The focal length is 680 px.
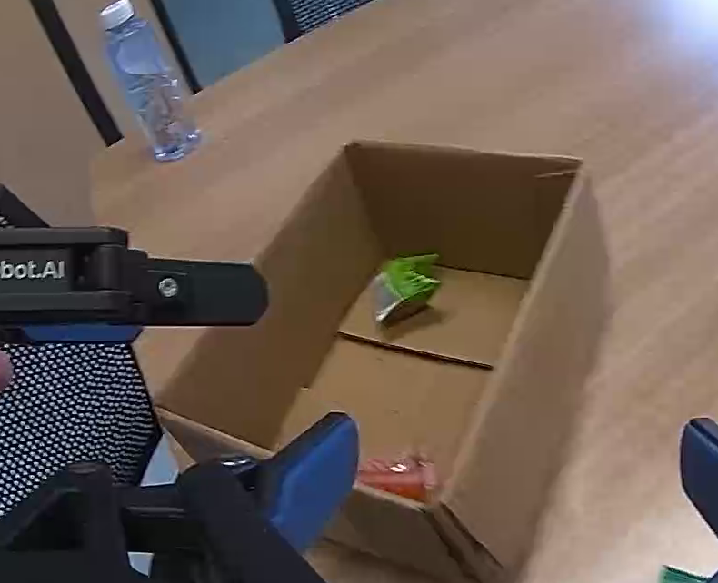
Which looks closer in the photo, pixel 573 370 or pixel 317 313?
pixel 573 370

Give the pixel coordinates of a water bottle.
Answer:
(148,83)

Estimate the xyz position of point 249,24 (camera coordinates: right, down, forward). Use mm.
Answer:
(-392, -865, 2110)

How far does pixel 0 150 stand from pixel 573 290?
2.09m

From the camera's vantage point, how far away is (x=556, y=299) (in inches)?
12.24

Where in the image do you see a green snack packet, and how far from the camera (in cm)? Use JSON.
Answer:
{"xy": [407, 287], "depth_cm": 41.4}

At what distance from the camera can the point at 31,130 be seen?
6.379 ft

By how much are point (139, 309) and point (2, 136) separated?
210.0cm

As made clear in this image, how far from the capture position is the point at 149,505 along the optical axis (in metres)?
0.09

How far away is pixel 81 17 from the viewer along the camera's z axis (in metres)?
1.83

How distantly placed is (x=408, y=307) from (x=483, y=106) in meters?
0.27

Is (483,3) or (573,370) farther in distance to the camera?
(483,3)

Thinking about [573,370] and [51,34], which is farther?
[51,34]

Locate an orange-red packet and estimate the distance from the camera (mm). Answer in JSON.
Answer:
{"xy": [398, 475], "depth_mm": 347}

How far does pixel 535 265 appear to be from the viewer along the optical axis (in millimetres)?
412

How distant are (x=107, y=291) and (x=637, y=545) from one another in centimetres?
26.1

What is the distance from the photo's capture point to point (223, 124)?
748 mm

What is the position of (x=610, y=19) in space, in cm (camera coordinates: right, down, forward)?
(25.9, -29.4, 65.0)

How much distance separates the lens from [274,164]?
0.65m

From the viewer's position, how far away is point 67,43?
6.069 feet

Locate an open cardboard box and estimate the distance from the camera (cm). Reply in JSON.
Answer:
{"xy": [543, 301], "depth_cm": 29.6}
